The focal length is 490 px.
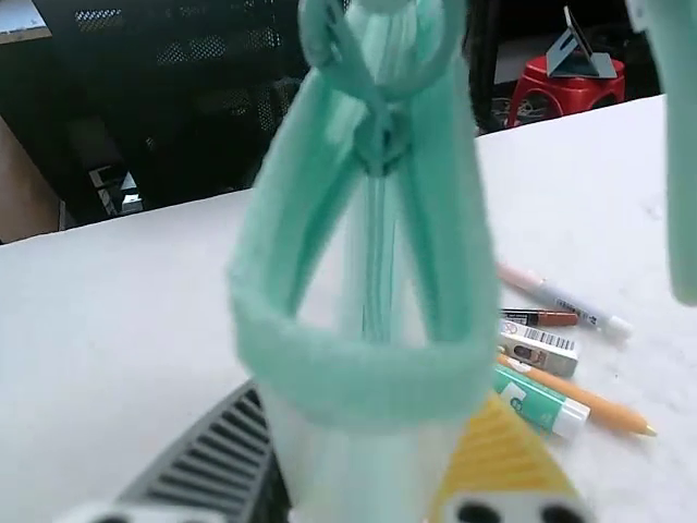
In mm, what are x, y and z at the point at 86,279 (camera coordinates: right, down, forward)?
(-204, 12, 384)

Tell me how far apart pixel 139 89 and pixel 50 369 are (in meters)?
0.328

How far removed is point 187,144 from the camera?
0.582 metres

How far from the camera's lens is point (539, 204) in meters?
0.419

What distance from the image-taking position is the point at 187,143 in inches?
22.89

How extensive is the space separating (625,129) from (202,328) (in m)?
0.465

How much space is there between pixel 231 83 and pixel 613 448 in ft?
1.621

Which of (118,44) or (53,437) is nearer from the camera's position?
(53,437)

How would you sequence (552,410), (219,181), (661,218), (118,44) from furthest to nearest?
(219,181) → (118,44) → (661,218) → (552,410)

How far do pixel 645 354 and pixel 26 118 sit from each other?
1.409 m

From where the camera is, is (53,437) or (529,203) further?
(529,203)

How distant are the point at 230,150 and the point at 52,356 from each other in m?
0.346

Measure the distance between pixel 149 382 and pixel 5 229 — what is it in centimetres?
84.5

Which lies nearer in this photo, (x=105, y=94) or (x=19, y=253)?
(x=19, y=253)

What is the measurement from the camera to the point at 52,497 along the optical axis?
249 millimetres

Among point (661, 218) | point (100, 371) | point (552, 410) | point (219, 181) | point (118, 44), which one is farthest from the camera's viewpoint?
point (219, 181)

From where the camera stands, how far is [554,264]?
0.359 metres

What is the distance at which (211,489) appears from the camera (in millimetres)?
107

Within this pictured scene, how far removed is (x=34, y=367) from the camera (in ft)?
1.041

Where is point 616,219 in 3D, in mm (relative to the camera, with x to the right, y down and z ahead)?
(215, -35, 396)

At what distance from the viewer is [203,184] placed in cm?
62.1

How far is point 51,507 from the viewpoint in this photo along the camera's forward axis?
24.5 centimetres

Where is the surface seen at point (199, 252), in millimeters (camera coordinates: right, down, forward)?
(-121, -9, 400)
